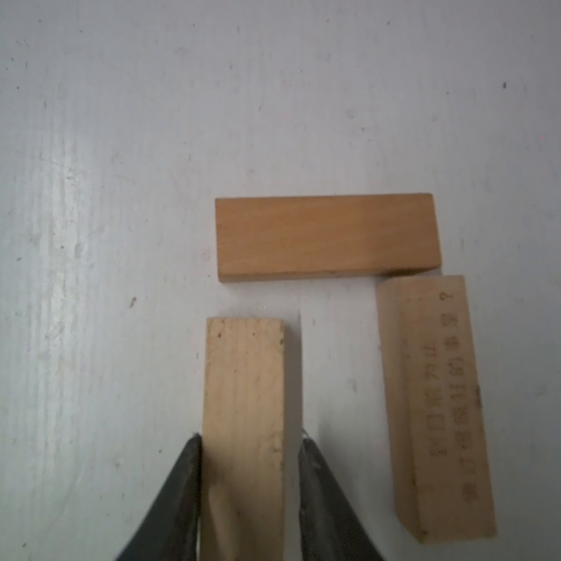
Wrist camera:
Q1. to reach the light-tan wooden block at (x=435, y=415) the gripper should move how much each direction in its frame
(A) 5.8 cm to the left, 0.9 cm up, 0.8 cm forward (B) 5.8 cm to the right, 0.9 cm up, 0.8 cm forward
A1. B

